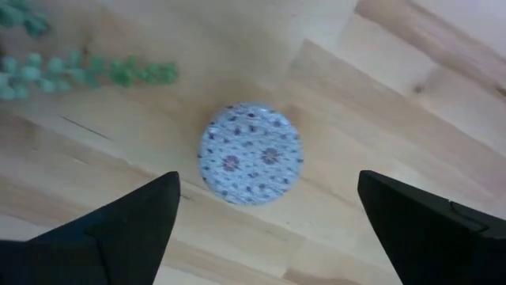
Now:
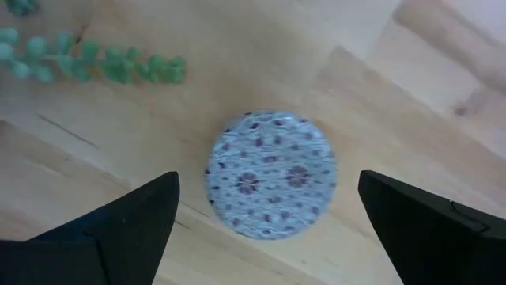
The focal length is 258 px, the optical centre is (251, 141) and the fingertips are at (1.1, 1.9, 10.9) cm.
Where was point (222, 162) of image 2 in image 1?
[210, 148]
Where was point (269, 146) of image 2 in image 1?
[245, 134]
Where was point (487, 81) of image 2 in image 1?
[441, 61]
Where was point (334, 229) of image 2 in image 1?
[308, 194]
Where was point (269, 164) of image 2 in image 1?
[247, 147]
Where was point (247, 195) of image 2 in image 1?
[232, 173]
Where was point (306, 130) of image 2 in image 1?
[275, 119]
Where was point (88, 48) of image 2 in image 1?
[96, 62]
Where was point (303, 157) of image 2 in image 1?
[273, 140]
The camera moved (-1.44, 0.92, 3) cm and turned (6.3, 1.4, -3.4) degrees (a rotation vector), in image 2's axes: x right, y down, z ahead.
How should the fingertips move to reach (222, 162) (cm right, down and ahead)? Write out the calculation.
Same point in image 1: (210, 148)
Lens distortion: small
Without the rotation = (210, 148) rotated by (-6.3, -1.4, 3.4) degrees = (202, 174)
Parallax in x = 202 - 222 = -20 px
Pixels from centre = 202 - 251 = -49 px
Depth = (focal length × move right - pixels from centre × move ahead) / parallax = (258 × (-1.44) - (-49) × 3) / (-20) = (-371.52 - (-147)) / (-20) = -224.52 / (-20) = 11.2 cm
Right of the camera = (x - centre x) × depth / focal length = (222 - 251) × 11.2 / 258 = -1.3 cm
Down from the camera = (y - centre y) × depth / focal length = (162 - 141) × 11.2 / 258 = 0.9 cm
From the fingertips = (right, down, depth) - fingertips = (-1.3, 0.9, 11.2) - (1.1, 1.9, 10.9) = (-2.4, -1.0, 0.3) cm
Between the fingers? maybe
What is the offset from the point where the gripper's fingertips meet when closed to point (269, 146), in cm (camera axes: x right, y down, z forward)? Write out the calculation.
Same point in image 1: (245, 134)
Lens distortion: small
Without the rotation = (245, 134) rotated by (-6.3, -1.4, 3.4) degrees = (238, 162)
Parallax in x = 238 - 269 = -31 px
Pixels from centre = 238 - 251 = -13 px
Depth = (focal length × move right - pixels from centre × move ahead) / parallax = (258 × (-1.44) - (-13) × 3) / (-31) = (-371.52 - (-39)) / (-31) = -332.52 / (-31) = 10.7 cm
Right of the camera = (x - centre x) × depth / focal length = (269 - 251) × 10.7 / 258 = 0.7 cm
Down from the camera = (y - centre y) × depth / focal length = (146 - 141) × 10.7 / 258 = 0.2 cm
From the fingertips = (right, down, depth) - fingertips = (0.7, 0.2, 10.7) - (1.1, 1.9, 10.9) = (-0.4, -1.7, -0.2) cm
Between the fingers? maybe
